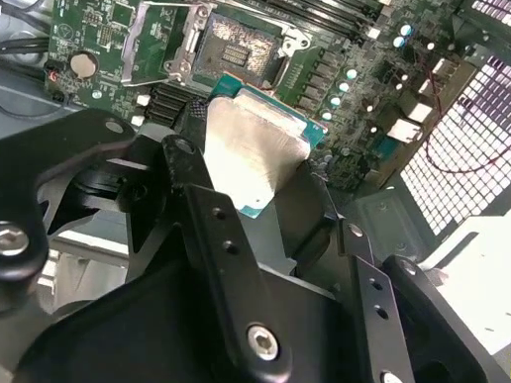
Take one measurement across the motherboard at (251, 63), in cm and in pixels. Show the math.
Actual span: about 32.3 cm
Edge pixels: (49, 63), (459, 63)
Span in pixels = 459 - 49 = 410 px
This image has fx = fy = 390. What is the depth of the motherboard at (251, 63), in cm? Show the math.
Depth = focal length * actual span / span in pixels = 390 * 32.3 / 410 = 30.7 cm
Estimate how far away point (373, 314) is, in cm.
8.0
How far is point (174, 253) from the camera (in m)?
0.084
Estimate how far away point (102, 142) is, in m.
0.095
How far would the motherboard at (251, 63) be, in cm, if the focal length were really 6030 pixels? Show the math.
Depth = focal length * actual span / span in pixels = 6030 * 32.3 / 410 = 475.0 cm
